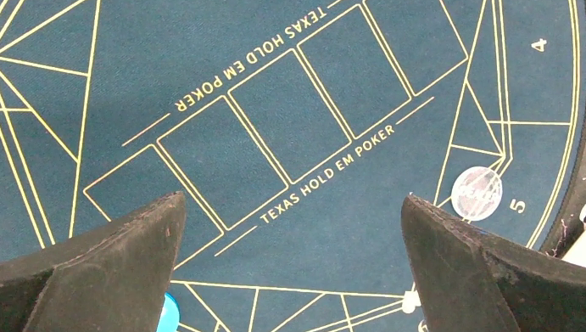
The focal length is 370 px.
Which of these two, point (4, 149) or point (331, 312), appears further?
point (331, 312)

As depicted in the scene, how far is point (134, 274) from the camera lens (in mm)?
106

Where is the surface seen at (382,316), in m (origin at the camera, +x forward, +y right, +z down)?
(0.340, 0.083, 0.139)

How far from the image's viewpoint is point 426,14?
0.961ft

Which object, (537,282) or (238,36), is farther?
(238,36)

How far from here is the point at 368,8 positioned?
282 millimetres

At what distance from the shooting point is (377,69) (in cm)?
29.3

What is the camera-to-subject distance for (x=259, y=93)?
277 mm

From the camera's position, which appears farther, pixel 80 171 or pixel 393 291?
pixel 393 291

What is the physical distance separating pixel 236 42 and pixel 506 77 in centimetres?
23.8

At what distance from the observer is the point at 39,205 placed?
259mm

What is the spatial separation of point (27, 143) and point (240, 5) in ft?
0.57

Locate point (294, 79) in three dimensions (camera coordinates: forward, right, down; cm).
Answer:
(28.0, 0.1, -6.6)

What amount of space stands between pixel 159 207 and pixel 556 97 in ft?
1.21

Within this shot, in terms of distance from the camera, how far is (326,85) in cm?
28.6

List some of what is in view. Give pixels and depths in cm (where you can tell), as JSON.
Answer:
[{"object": "pale chip", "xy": [477, 193], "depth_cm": 33.1}, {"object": "round blue poker mat", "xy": [283, 36], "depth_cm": 27.2}, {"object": "blue chip", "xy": [167, 318]}]

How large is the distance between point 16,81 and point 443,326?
0.928 feet

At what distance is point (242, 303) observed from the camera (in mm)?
308
